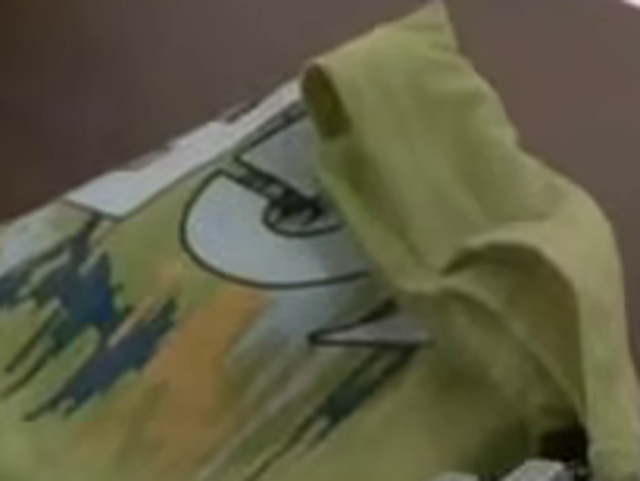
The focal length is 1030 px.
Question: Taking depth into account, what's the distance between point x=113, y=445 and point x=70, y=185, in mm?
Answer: 104 millimetres

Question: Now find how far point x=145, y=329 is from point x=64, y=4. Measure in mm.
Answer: 178 millimetres

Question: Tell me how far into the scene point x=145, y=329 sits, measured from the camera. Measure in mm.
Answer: 311 millimetres

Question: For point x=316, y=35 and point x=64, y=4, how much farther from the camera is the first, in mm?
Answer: 68 millimetres

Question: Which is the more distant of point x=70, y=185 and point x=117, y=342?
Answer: Point x=70, y=185

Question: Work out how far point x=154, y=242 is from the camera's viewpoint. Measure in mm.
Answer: 320 millimetres

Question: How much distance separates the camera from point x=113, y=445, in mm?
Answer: 310 millimetres

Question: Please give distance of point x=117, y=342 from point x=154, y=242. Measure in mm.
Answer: 30 millimetres

